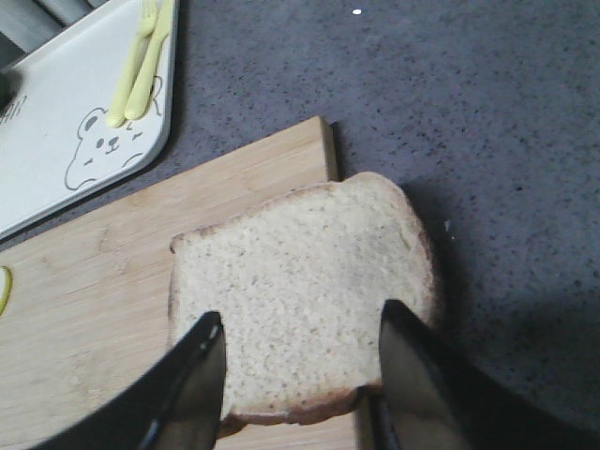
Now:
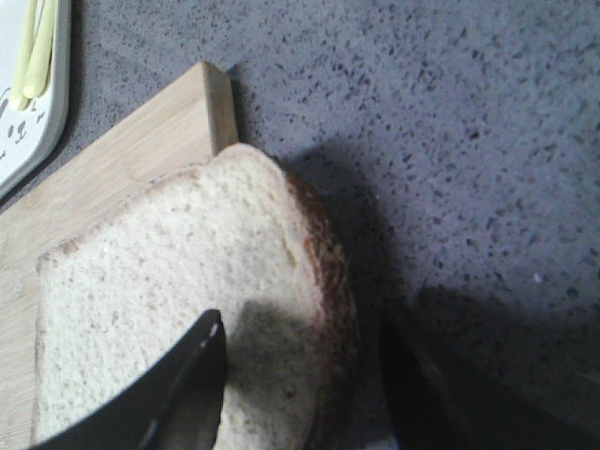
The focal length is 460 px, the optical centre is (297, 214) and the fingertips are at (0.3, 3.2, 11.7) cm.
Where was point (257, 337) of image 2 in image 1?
[380, 290]
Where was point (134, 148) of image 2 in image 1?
[253, 169]
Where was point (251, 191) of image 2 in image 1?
[377, 202]
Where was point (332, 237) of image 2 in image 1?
[431, 235]
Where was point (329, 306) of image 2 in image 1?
[435, 273]
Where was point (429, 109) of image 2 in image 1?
[489, 169]
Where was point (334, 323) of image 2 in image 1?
[437, 284]
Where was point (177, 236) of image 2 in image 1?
[314, 227]
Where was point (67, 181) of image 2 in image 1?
[180, 187]
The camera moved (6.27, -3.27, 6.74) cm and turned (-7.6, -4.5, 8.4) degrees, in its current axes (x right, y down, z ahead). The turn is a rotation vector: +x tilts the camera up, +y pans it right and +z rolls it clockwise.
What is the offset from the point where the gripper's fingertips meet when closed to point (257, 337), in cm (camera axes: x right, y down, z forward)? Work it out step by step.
Same point in image 1: (380, 290)
Lens distortion: small
Corrected for the turn = (380, 290) rotated by (7.6, 4.5, -8.4) degrees = (423, 214)
Disparity in x = 423 - 257 = 166 px
Pixels from centre = 423 - 297 = 126 px
Depth = (focal length · move right - pixels from centre · move ahead) / disparity = (460 · 6.27 - 126 · 6.74) / 166 = (2884.2 - 849.24) / 166 = 2034.96 / 166 = 12.3 cm
Right of the camera = (x - centre x) · depth / focal length = (257 - 297) · 12.3 / 460 = -1.1 cm
Down from the camera = (y - centre y) · depth / focal length = (337 - 214) · 12.3 / 460 = 3.3 cm
From the fingertips = (right, down, depth) - fingertips = (-1.1, 3.3, 12.3) - (0.3, 3.2, 11.7) = (-1.4, 0.1, 0.6) cm
Between the fingers? yes
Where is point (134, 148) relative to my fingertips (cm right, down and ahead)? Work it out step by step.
Same point in image 1: (253, 169)
Lens distortion: small
Corrected for the turn = (253, 169) rotated by (7.6, 4.5, -8.4) degrees = (278, 111)
Disparity in x = 278 - 134 = 144 px
Pixels from centre = 278 - 297 = -19 px
Depth = (focal length · move right - pixels from centre · move ahead) / disparity = (460 · 6.27 - (-19) · 6.74) / 144 = (2884.2 - (-128.06)) / 144 = 3012.26 / 144 = 20.9 cm
Right of the camera = (x - centre x) · depth / focal length = (134 - 297) · 20.9 / 460 = -7.4 cm
Down from the camera = (y - centre y) · depth / focal length = (148 - 214) · 20.9 / 460 = -3.0 cm
From the fingertips = (right, down, depth) - fingertips = (-7.4, -3.0, 20.9) - (0.3, 3.2, 11.7) = (-7.7, -6.2, 9.2) cm
Between the fingers? no
